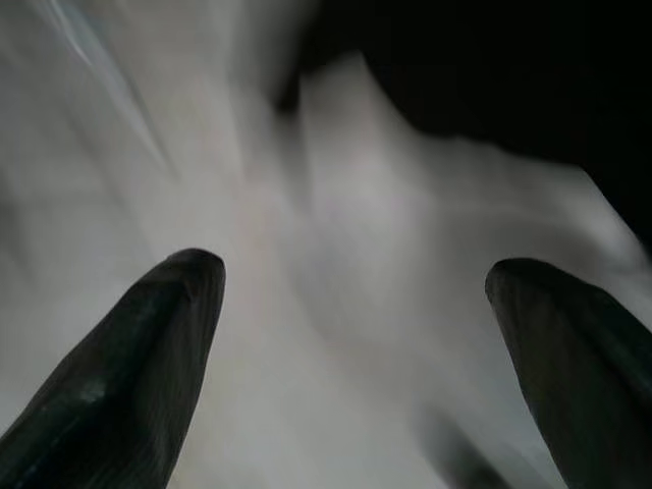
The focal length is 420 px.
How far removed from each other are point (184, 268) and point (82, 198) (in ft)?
2.951

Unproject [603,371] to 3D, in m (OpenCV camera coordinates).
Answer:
(0.042, 0.019, 0.061)

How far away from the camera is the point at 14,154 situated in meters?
0.840

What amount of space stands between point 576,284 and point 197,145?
0.812 metres

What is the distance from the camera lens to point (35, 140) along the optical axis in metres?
0.843

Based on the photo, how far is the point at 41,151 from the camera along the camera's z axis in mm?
842

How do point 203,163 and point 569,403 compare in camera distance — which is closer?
point 569,403

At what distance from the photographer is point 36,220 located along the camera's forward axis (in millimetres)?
832

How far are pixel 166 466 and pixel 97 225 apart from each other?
888 millimetres

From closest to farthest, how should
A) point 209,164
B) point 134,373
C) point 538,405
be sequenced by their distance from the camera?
point 134,373 < point 538,405 < point 209,164

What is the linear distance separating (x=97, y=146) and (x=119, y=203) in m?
0.129

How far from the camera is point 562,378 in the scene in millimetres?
72

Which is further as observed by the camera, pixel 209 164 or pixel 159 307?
pixel 209 164

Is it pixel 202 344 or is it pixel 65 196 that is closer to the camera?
pixel 202 344

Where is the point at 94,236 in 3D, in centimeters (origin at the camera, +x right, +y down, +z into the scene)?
(-47.5, -1.4, 83.3)

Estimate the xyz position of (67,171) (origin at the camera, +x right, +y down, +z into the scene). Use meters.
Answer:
(-0.533, -0.148, 0.839)

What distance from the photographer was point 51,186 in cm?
83.8

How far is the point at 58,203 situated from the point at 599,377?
0.979 meters

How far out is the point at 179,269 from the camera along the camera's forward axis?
7.7cm

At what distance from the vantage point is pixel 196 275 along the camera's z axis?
3.12 inches

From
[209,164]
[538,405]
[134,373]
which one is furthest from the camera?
[209,164]

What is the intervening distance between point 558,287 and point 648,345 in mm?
17

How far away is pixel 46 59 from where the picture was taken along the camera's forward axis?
84.0cm
